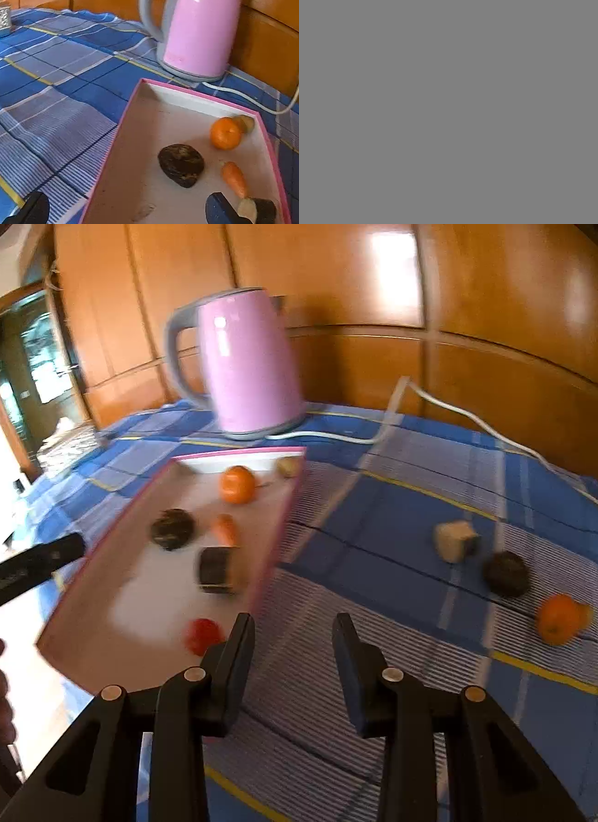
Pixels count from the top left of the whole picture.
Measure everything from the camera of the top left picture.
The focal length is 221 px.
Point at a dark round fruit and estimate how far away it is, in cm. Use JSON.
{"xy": [181, 164], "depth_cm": 20.5}
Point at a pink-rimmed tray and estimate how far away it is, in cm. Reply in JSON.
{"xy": [110, 160], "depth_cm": 20.6}
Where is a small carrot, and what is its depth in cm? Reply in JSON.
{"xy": [234, 177], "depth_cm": 21.1}
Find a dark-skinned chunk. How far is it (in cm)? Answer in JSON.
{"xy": [259, 210], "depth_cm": 16.0}
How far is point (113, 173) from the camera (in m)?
0.213
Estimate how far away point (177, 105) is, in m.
0.313
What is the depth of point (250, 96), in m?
0.386
